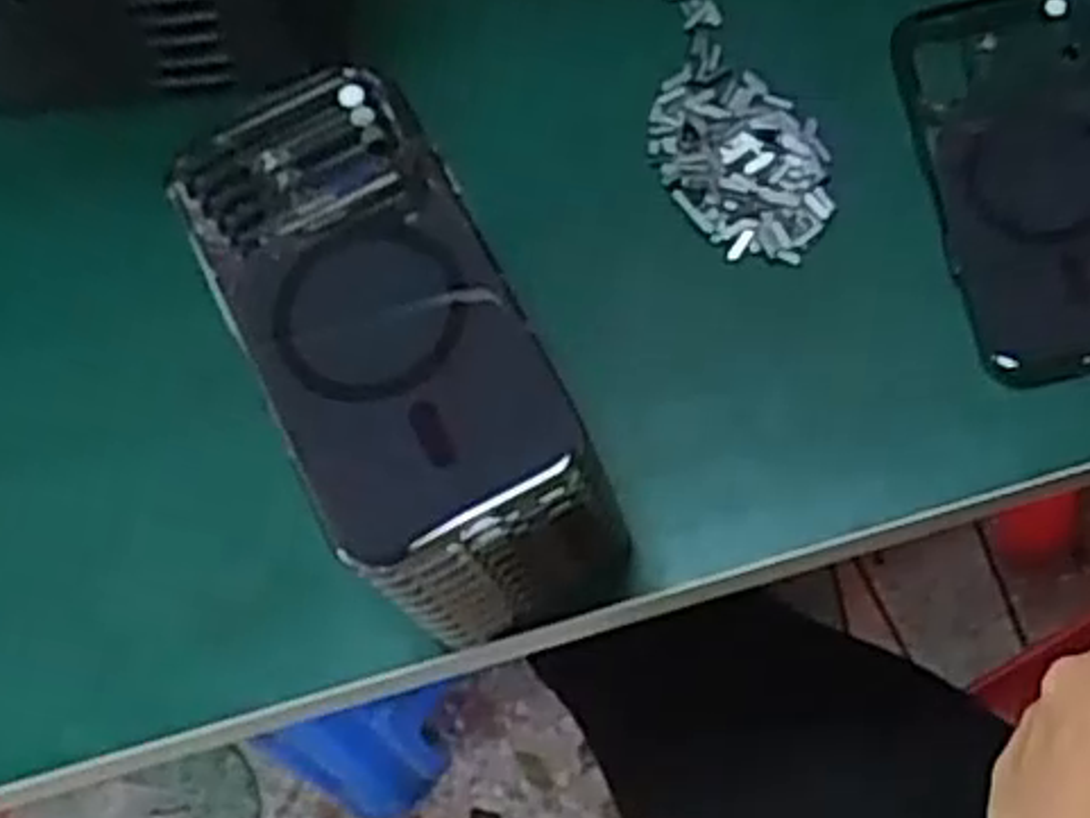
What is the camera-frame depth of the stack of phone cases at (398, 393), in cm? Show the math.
Edges: (270, 96), (523, 631)
Actual span across the line of sight ≈ 18.2 cm
Span in pixels = √((523 - 270)² + (631 - 96)²) = 592 px
Focal length ≈ 1360 px
Depth = focal length · actual span / span in pixels = 1360 · 18.2 / 592 = 41.8 cm
